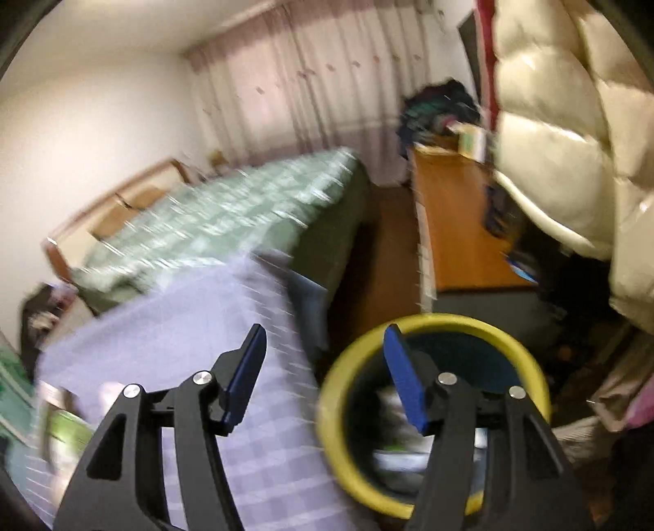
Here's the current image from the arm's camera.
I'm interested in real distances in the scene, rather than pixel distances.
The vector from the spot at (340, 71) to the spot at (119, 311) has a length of 2.783 metres.
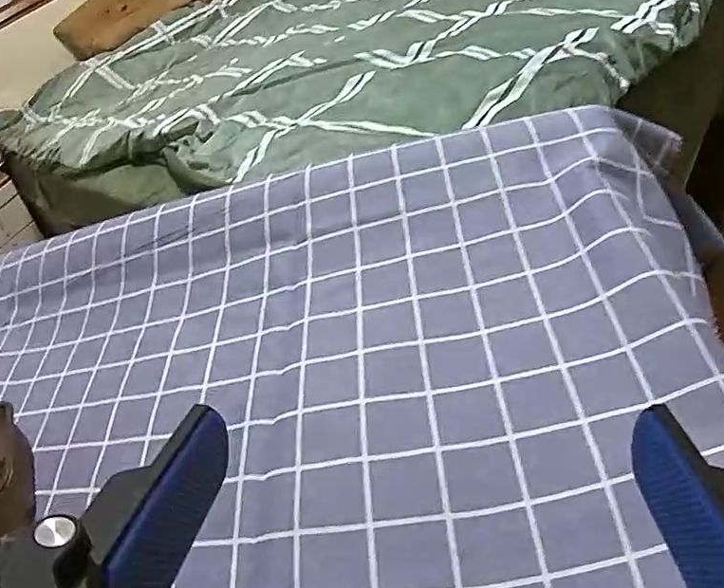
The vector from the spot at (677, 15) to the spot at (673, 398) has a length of 1.101 metres.
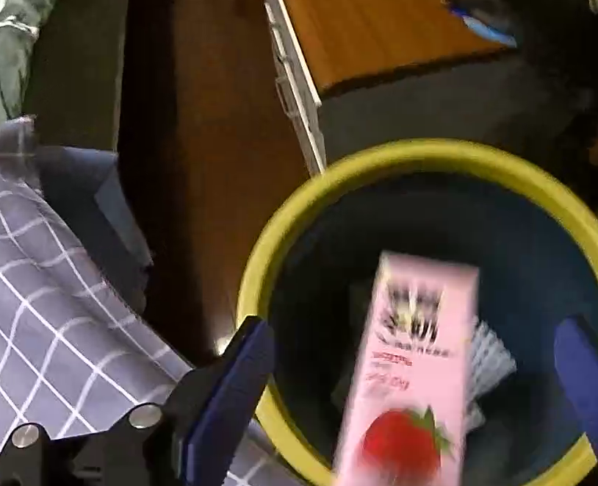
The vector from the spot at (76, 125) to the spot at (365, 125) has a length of 0.590 metres.
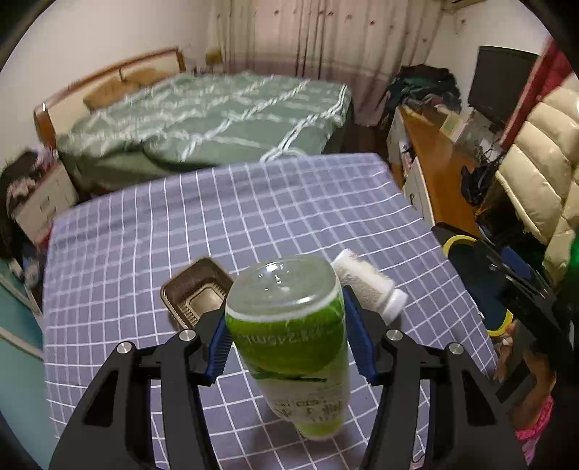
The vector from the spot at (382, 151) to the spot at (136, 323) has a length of 2.399 metres.
